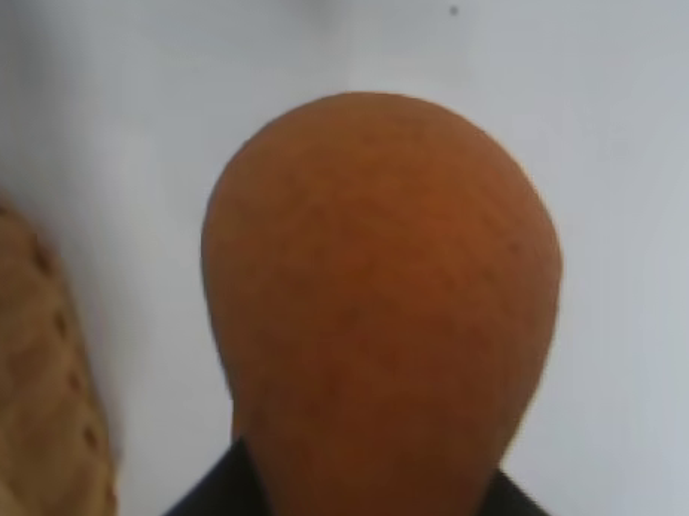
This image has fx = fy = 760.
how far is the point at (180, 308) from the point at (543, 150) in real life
132 mm
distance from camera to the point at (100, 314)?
266 mm
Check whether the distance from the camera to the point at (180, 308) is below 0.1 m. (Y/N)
N
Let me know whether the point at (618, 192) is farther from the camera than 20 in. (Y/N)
N
